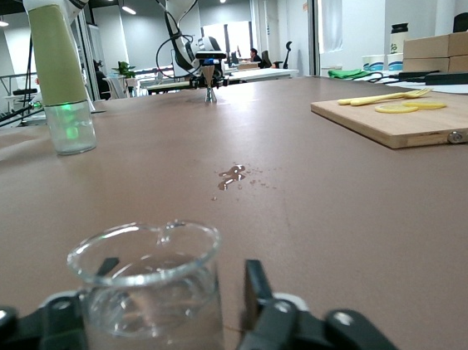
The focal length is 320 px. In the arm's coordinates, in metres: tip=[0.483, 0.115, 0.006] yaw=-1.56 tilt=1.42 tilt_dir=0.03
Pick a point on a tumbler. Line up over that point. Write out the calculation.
Tumbler: at (147, 283)
Going straight down, the gripper lands at: (183, 272)
Error right in the image ≈ -0.015 m
Error up in the image ≈ -0.015 m
Image right, in the arm's axes = (cos(yaw), sin(yaw)) = (cos(-1.56), sin(-1.56)) = (0.011, -1.000)
Image up, in the arm's axes = (-sin(yaw), cos(yaw)) = (1.000, 0.011)
Move = error right × image right + error up × image up = -0.015 × (0.011, -1.000) + (-0.015) × (1.000, 0.011) = (-0.015, 0.015) m
New position = tip + move = (0.483, 0.115) + (-0.015, 0.015) = (0.468, 0.130) m
Length of the move = √((-0.015)² + 0.015²) = 0.021 m
Already lined up (within 0.02 m)? 0.021 ≥ 0.02, so no
